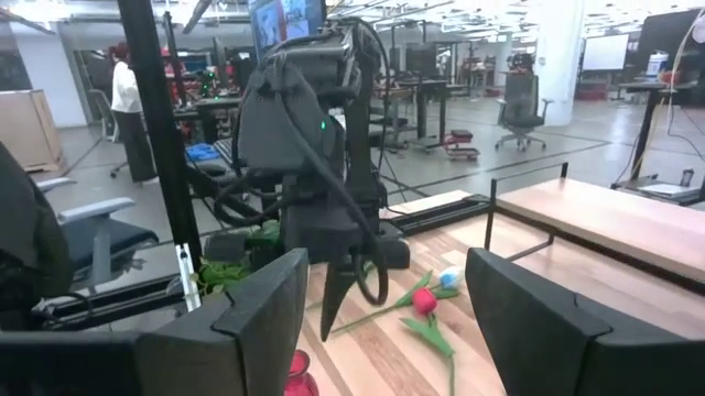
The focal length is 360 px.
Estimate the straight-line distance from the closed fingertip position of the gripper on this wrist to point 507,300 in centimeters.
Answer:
3.6

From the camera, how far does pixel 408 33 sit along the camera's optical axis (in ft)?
16.188

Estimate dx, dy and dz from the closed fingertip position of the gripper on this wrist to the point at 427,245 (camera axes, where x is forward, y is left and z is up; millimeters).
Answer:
(677, -149, -82)

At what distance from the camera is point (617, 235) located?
0.473 meters

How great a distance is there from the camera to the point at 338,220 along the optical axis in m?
0.291

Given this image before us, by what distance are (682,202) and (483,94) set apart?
2999 millimetres

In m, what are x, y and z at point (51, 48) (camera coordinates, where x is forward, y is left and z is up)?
(4.692, 4.017, 1.996)

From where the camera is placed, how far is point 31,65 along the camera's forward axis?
4651mm

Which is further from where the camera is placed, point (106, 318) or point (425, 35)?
point (425, 35)

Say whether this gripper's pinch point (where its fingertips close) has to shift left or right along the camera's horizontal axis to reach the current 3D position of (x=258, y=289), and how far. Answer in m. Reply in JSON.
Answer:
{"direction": "left", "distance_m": 0.031}

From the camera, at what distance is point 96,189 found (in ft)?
12.562

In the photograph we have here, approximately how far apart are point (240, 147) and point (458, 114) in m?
5.606

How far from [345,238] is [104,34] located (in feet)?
19.730

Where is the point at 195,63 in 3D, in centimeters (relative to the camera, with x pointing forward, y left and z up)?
(428.6, 192.1, 164.6)

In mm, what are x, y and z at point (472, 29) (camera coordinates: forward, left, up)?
(4961, -1627, 2380)

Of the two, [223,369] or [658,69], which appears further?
[658,69]

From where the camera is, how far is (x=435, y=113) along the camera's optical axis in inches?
213.17

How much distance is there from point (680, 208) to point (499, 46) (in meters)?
5.229

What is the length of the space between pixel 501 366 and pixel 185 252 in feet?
1.985

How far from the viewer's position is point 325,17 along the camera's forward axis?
1.006 meters

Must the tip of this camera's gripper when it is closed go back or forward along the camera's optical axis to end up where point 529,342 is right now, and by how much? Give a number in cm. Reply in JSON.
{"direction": "back", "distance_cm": 3.4}

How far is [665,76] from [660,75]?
40 mm

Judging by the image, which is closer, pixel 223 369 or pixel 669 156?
pixel 223 369

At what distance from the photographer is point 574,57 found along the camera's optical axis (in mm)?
4771

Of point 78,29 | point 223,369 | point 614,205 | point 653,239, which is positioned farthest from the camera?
point 78,29

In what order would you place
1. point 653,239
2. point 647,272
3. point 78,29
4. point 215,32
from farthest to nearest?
1. point 78,29
2. point 215,32
3. point 647,272
4. point 653,239

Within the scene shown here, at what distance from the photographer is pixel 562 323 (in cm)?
6.5
